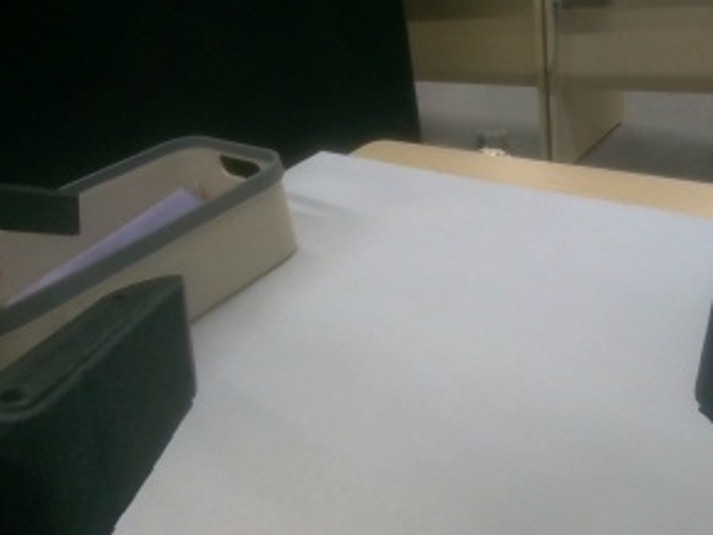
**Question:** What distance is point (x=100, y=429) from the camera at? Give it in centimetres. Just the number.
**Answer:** 6.9

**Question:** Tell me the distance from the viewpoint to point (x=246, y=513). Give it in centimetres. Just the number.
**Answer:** 28.6

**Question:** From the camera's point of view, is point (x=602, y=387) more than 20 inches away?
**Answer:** no

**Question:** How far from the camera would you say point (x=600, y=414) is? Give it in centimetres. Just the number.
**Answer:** 28.2

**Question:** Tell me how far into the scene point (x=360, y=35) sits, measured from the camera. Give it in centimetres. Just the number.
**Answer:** 130.5

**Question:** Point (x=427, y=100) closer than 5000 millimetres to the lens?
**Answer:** yes

